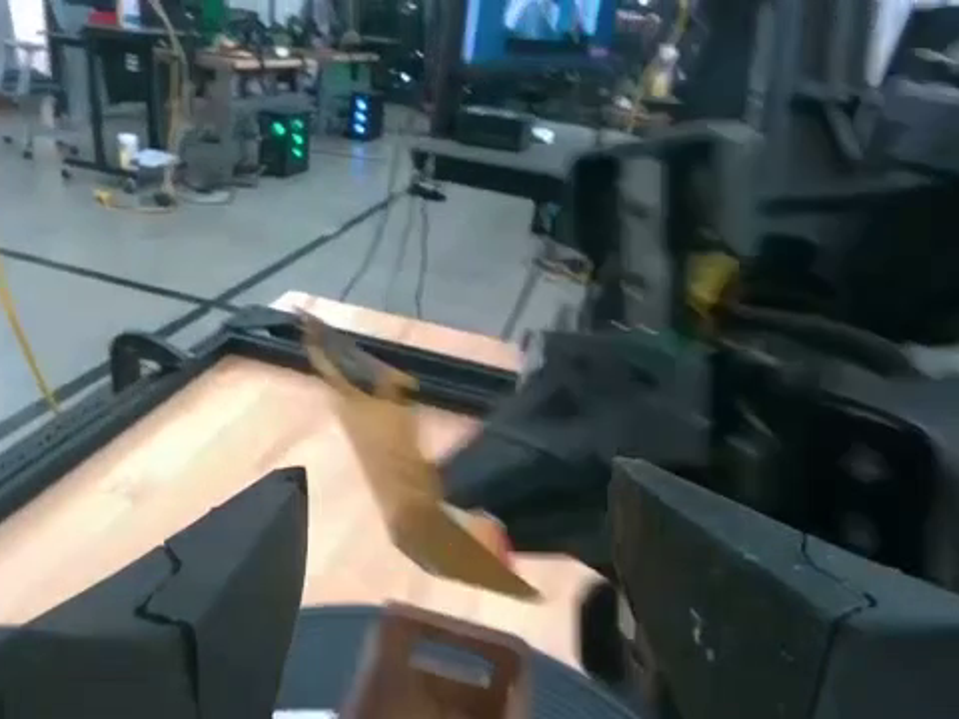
the sachet at (392,476) left or right of hand: left
forward fingertip travel left to the sachet at (392,476): 1.4 cm
